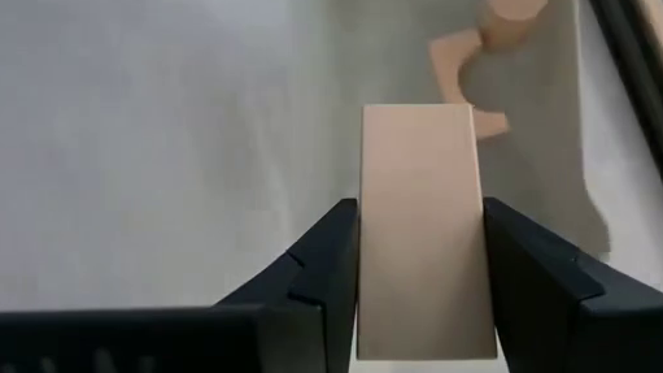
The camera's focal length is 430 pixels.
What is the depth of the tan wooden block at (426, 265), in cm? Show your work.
Physical size ~ 5.9 cm
Opposite edges: (426, 105), (426, 359)
Size in the image = 359 - 105 = 254 px
Distance from the camera = focal length * physical size / size in the image = 430 * 5.9 / 254 = 10.0 cm
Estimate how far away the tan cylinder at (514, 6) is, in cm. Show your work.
Physical size ~ 2.8 cm
Opposite edges: (485, 2), (542, 10)
Size in the image = sqrt((542 - 485)**2 + (10 - 2)**2) = 58 px
Distance from the camera = focal length * physical size / size in the image = 430 * 2.8 / 58 = 20.8 cm
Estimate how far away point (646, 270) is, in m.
0.258
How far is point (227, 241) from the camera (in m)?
0.275
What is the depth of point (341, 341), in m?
0.079
